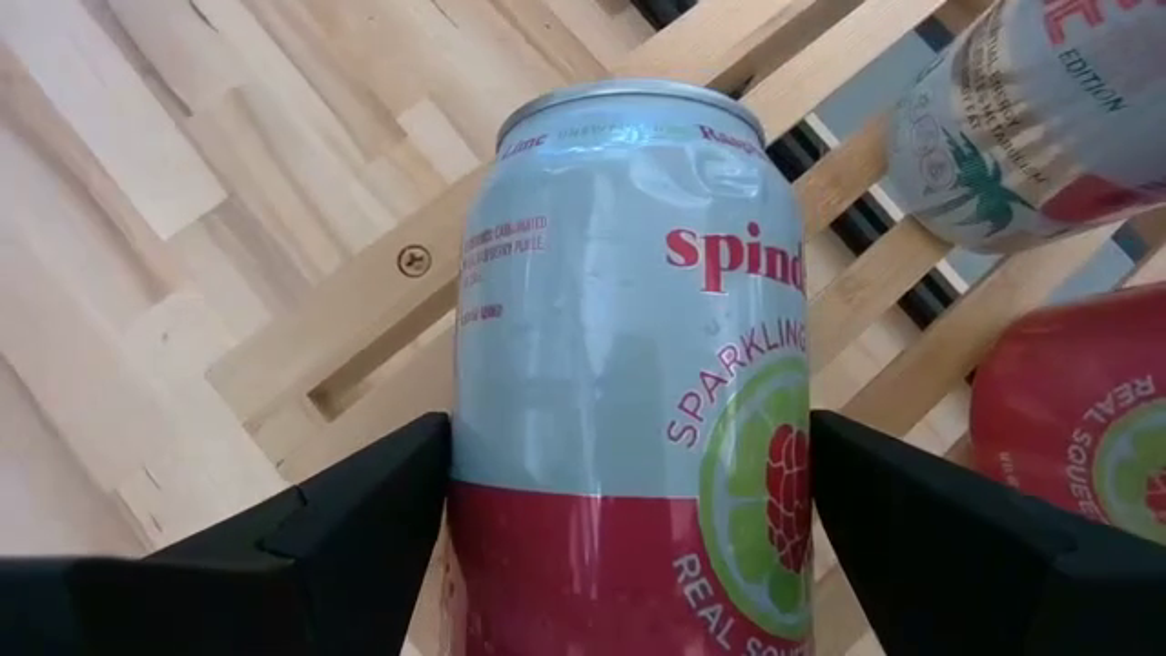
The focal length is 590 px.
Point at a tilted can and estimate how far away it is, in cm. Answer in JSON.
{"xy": [638, 367], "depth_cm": 8.4}
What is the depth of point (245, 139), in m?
0.32
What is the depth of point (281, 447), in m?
0.14
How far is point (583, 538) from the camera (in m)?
0.08
